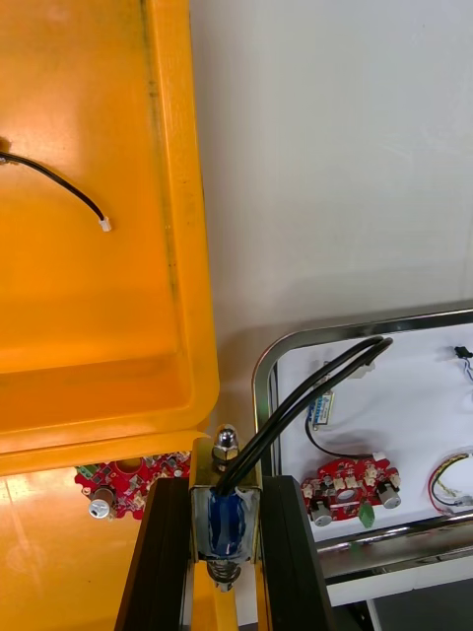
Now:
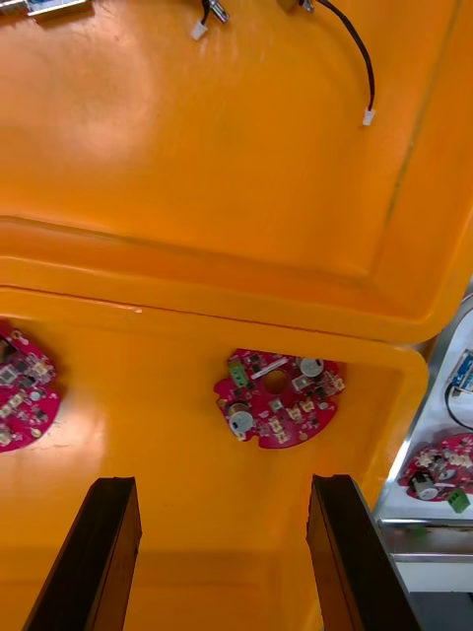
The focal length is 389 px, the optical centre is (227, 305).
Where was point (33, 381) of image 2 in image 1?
out of view
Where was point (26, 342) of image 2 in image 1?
out of view
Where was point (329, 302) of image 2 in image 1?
[98, 411]
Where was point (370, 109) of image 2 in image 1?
[102, 219]
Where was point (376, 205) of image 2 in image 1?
[157, 289]
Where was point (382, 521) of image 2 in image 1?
hidden
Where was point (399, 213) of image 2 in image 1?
[177, 292]
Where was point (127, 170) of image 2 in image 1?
out of view
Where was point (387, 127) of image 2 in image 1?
[135, 222]
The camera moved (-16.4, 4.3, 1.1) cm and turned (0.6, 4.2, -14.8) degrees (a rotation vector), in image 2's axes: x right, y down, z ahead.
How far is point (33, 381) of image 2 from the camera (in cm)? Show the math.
In image 1: out of view, so can't triangulate
Depth ≈ 24.9 cm
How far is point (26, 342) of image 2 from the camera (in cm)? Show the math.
In image 1: out of view, so can't triangulate
Depth ≈ 24.6 cm
